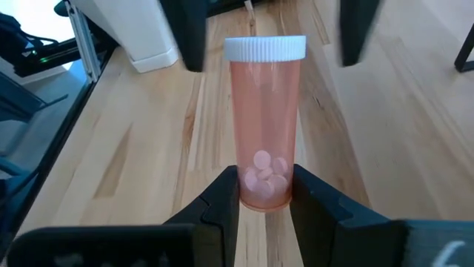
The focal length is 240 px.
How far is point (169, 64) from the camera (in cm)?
40.7
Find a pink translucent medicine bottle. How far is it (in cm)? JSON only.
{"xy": [264, 122], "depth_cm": 8.2}
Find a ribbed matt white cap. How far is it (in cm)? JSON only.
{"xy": [264, 48], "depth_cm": 7.2}
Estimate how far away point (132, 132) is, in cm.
34.0
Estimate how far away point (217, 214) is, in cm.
6.3
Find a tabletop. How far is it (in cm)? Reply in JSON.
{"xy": [133, 148], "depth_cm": 32.0}
